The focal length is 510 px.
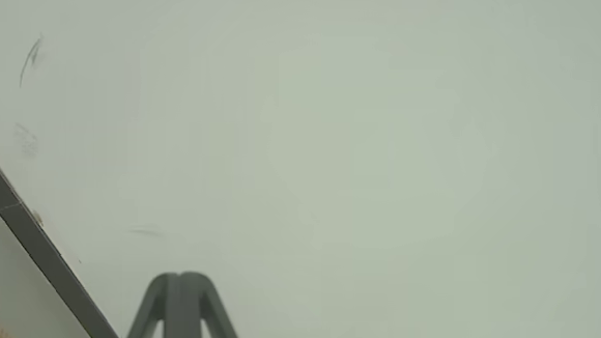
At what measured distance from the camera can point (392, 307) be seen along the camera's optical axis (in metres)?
0.69

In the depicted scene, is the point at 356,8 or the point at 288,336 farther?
the point at 288,336

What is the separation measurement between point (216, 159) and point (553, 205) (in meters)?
0.36

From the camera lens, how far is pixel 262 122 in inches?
21.82

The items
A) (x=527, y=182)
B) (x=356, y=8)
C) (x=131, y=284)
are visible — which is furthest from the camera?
(x=131, y=284)

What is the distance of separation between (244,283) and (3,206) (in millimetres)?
337

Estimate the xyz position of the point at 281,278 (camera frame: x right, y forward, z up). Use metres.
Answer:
(-0.023, 0.668, -0.144)

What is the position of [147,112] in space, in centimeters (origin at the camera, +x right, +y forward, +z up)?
(-16.5, 54.6, 6.3)

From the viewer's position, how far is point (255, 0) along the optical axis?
0.49 m

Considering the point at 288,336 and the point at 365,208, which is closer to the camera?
the point at 365,208

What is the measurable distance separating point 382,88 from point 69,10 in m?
0.32

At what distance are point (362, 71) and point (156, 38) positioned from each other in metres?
0.20

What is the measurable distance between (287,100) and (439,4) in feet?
0.52

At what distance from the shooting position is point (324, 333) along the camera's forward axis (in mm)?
717

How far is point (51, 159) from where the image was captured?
575 mm

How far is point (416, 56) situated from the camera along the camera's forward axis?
20.45 inches

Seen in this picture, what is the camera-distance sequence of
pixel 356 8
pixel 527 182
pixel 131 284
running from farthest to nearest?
pixel 131 284 > pixel 527 182 > pixel 356 8

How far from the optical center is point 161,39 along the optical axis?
1.661 feet

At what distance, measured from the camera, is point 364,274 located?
660mm

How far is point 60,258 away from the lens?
65.7 centimetres

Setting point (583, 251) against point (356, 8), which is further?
point (583, 251)

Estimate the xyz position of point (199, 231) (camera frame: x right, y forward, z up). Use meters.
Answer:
(-0.125, 0.630, -0.079)

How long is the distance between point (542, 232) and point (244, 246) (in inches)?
13.16
